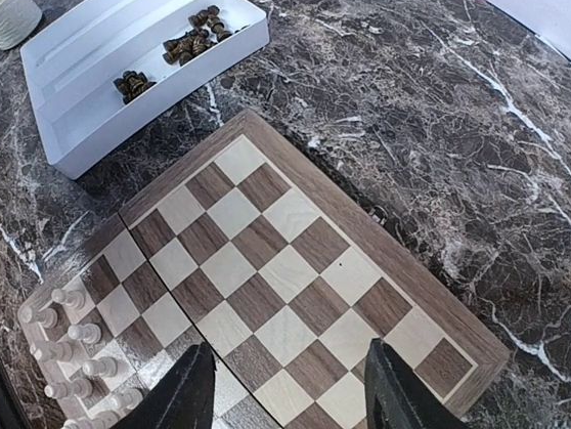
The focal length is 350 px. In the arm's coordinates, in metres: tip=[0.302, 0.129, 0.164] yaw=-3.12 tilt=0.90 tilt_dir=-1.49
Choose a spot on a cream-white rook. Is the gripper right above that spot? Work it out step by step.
Cream-white rook: pixel (71, 300)
Going straight down, the gripper lands at: (304, 350)
Gap right in the image ~ -0.176 m
Gap up in the image ~ 0.024 m
Image right, in the arm's axes = (cos(yaw), sin(yaw)) = (cos(-3.12), sin(-3.12)) = (-1.000, -0.022)
Image up, in the arm's axes = (-sin(yaw), cos(yaw)) = (0.022, -1.000)
Move = gap right * image right + gap up * image up = -0.176 * (-1.000, -0.022) + 0.024 * (0.022, -1.000) = (0.177, -0.020) m
Target = tip + move = (0.302, 0.129) + (0.177, -0.020) = (0.479, 0.109) m
Length of the move = sqrt(0.177**2 + (-0.020)**2) = 0.178 m
Lined up (within 0.02 m)? 0.178 >= 0.02, so no
